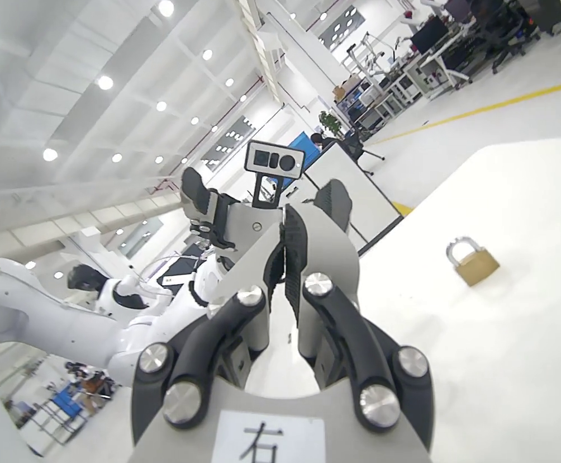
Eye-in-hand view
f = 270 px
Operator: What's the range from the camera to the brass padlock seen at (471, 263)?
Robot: 0.324 m or so.
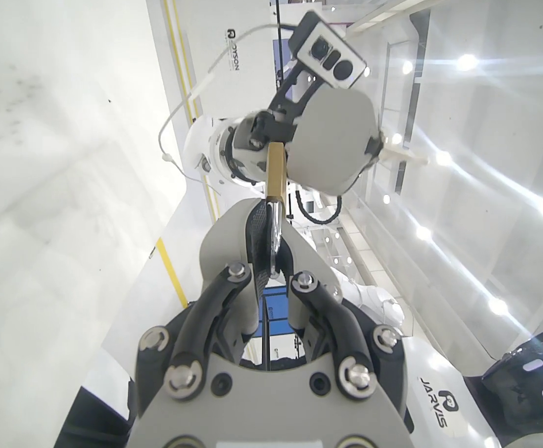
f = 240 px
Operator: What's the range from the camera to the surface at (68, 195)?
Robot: 0.280 m or so.
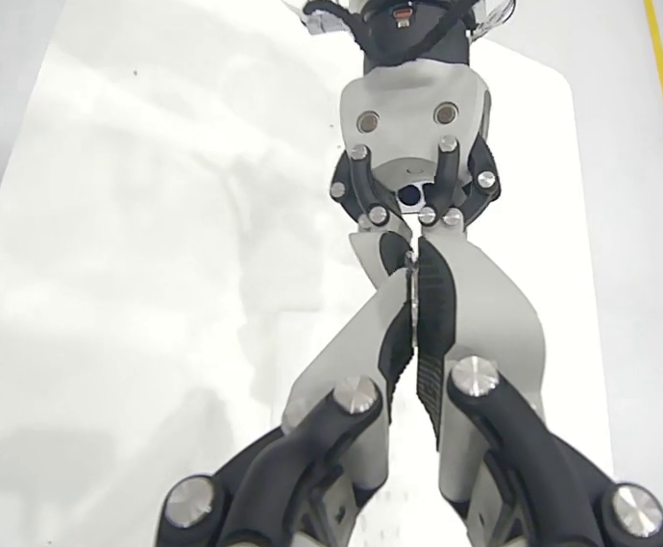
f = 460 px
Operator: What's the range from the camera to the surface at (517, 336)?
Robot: 0.089 m or so.
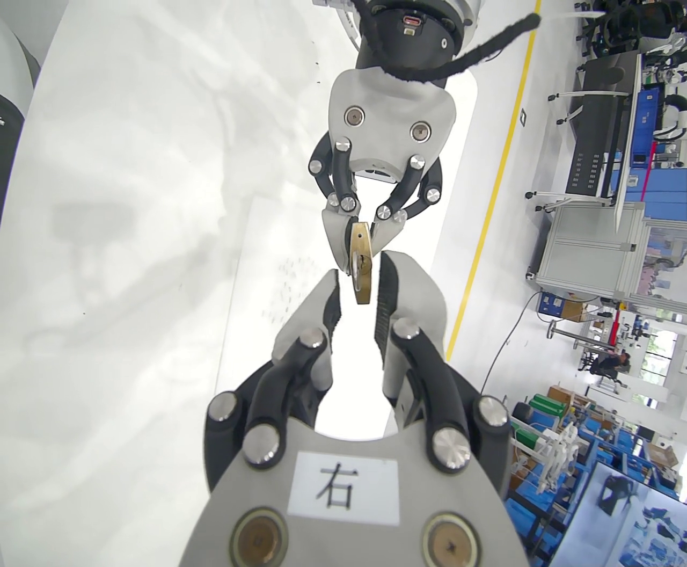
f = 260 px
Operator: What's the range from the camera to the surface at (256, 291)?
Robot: 0.343 m or so.
